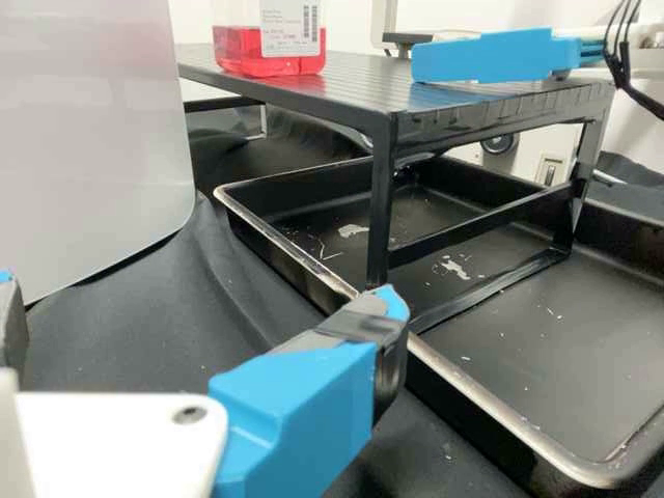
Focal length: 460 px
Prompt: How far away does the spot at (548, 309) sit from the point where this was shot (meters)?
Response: Roughly 0.344 meters

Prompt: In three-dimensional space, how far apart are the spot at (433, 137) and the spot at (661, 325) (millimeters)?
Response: Roughly 223 millimeters

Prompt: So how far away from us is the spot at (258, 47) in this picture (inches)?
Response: Roughly 14.0 inches

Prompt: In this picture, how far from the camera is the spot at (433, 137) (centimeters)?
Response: Roughly 25.1 centimeters

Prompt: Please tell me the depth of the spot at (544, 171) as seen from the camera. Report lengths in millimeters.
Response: Roughly 540 millimeters

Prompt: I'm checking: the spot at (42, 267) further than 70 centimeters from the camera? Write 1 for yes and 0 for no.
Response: 0

